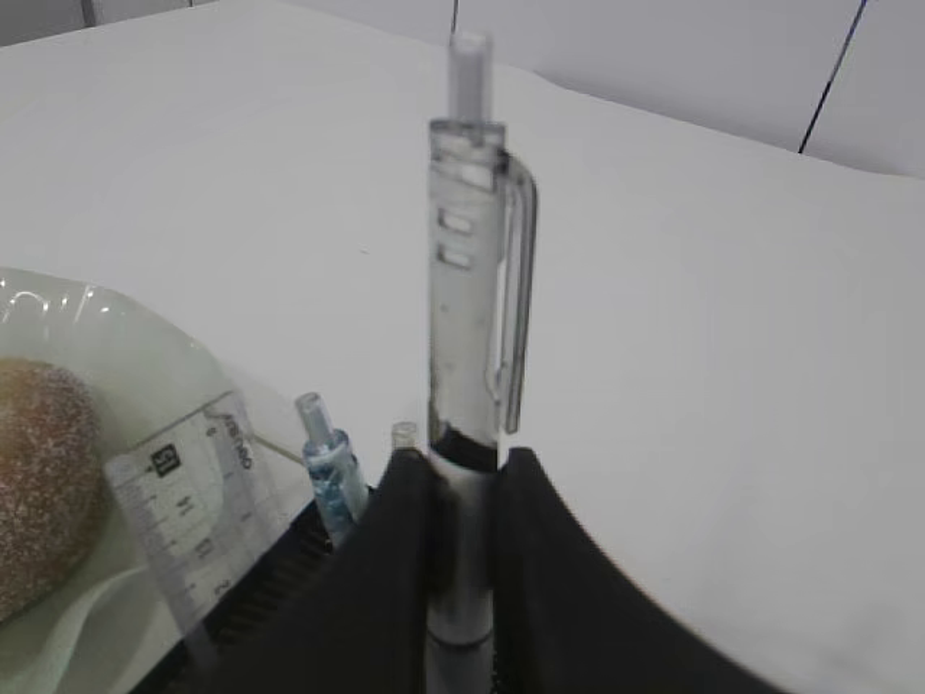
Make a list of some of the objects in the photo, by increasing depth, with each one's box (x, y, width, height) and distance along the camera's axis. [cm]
clear plastic ruler: [106, 392, 179, 267]; 13.9 cm
blue pen: [295, 393, 74, 154]; 15.8 cm
brown donut: [0, 359, 106, 263]; 22.7 cm
white bowl: [0, 267, 233, 427]; 29.4 cm

